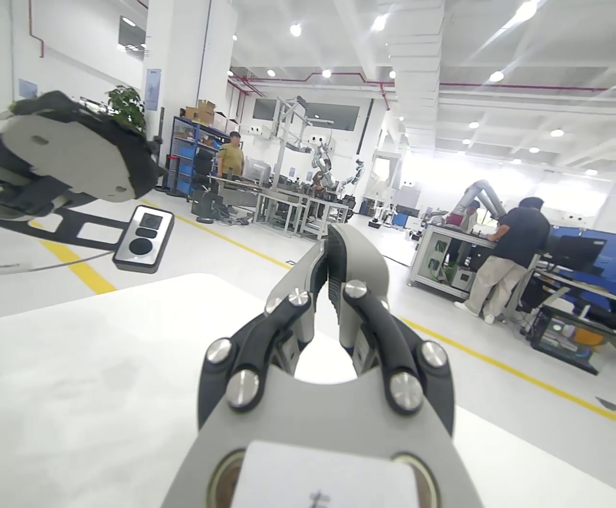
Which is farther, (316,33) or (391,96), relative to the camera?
(391,96)

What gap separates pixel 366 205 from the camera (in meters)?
6.727

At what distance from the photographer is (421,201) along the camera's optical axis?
6439 mm

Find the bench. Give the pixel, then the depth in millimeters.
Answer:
[96, 360], 300 millimeters

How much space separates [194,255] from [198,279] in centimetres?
192.4

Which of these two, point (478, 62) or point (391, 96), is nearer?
point (478, 62)

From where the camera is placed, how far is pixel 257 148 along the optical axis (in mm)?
5981

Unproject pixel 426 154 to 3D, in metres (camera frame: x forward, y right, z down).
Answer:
(6.421, 2.993, -2.500)

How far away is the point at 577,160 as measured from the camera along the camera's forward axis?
5.202 meters

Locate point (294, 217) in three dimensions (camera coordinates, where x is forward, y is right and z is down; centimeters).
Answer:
(424.9, -63.7, -39.5)

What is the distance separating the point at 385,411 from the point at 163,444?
32.0 cm

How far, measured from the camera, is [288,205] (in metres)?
4.210

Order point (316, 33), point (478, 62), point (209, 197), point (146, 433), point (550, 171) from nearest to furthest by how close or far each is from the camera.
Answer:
point (146, 433)
point (209, 197)
point (478, 62)
point (316, 33)
point (550, 171)

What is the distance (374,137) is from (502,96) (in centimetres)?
287.5

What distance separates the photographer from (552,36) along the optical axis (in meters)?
3.396

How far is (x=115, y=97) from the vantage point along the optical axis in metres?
3.764

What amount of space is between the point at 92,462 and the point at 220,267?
2.094 metres

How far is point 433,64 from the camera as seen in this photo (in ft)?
13.290
